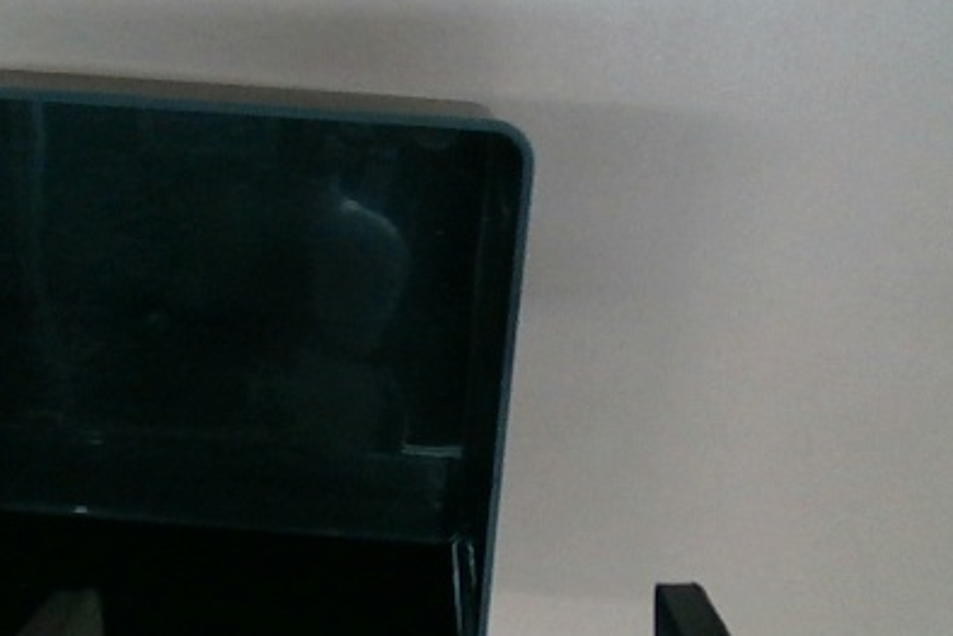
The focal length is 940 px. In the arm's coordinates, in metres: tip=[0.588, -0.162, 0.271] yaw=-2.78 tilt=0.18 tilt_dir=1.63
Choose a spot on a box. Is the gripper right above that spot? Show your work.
Box: pixel (13, 334)
Where the gripper would land: (444, 217)
Gap right in the image: about -0.212 m
Gap up in the image: about -0.060 m
Image right, in the arm's axes = (cos(yaw), sin(yaw)) = (cos(-2.78), sin(-2.78)) = (-0.935, -0.354)
Image up, in the arm's axes = (-sin(yaw), cos(yaw)) = (0.354, -0.935)
Move = gap right * image right + gap up * image up = -0.212 * (-0.935, -0.354) + (-0.060) * (0.354, -0.935) = (0.177, 0.131) m
Target = tip + move = (0.588, -0.162) + (0.177, 0.131) = (0.765, -0.031) m
Length of the move = sqrt(0.177^2 + 0.131^2) = 0.220 m
Lined up (within 0.02 m)? 0.220 >= 0.02, so no
